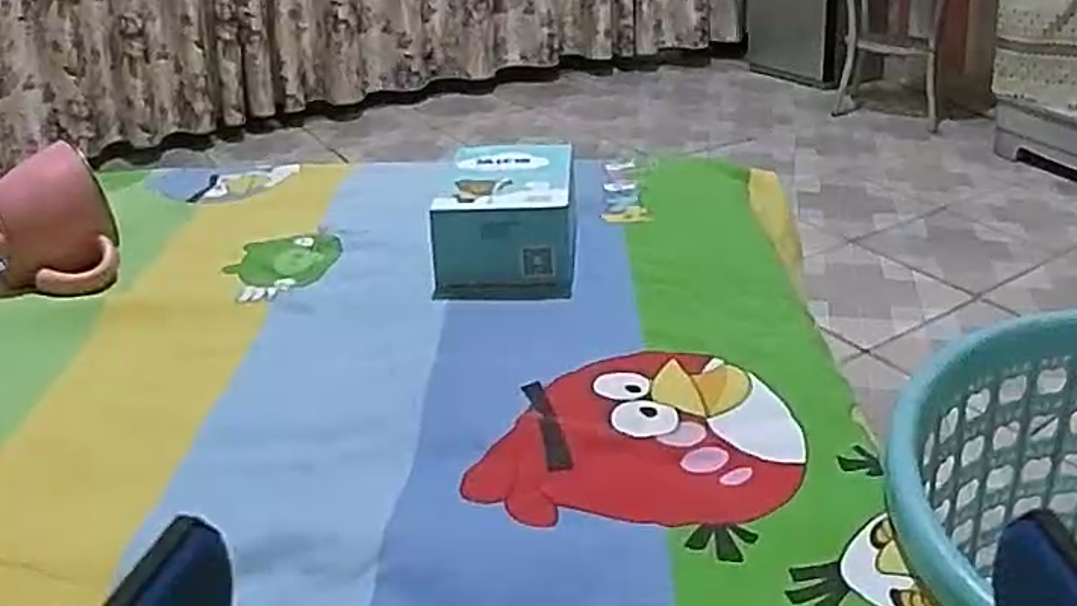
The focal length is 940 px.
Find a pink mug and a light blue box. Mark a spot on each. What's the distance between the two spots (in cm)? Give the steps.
Pink mug: at (44, 217), depth ≈ 47.8 cm
Light blue box: at (499, 231), depth ≈ 47.5 cm
Difference across the image ≈ 27.6 cm
Depth difference = 47.8 − 47.5 = 0.3 cm
Straight-line distance = √(difference across the image² + depth difference²) = √(27.6² + 0.3²) = 27.6 cm
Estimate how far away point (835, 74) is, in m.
2.94
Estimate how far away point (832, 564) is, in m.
0.29
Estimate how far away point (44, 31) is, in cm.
210.6
